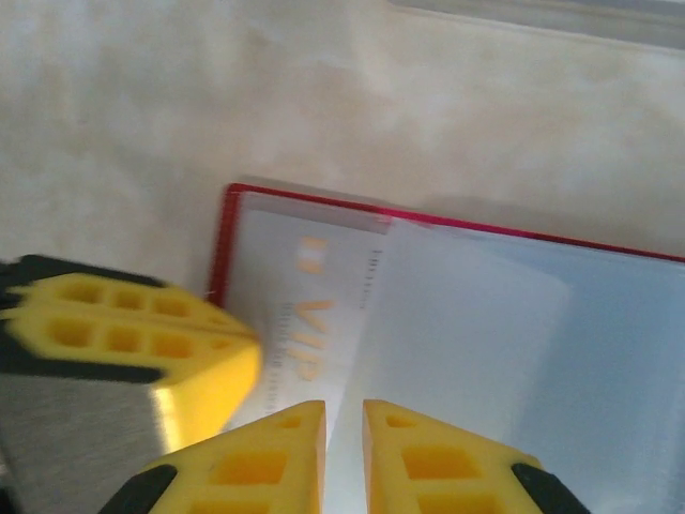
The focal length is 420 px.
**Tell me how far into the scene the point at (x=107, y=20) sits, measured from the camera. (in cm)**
18.9

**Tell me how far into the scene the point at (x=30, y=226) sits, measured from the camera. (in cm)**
21.2

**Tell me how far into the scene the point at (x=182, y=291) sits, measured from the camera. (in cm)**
13.6

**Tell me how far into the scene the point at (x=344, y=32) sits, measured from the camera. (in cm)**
13.7

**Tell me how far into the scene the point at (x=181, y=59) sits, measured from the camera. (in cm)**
16.9

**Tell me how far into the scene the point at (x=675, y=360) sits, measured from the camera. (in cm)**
9.6

